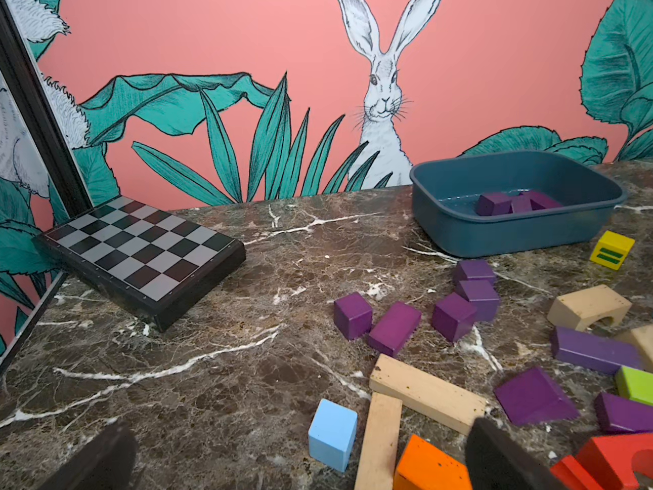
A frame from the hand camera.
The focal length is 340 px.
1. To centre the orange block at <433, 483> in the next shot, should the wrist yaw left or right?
right
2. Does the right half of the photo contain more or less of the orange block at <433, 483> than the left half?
more
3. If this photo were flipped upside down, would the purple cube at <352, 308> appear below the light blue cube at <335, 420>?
yes
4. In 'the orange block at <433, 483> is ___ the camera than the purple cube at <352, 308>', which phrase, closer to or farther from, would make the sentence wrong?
farther from
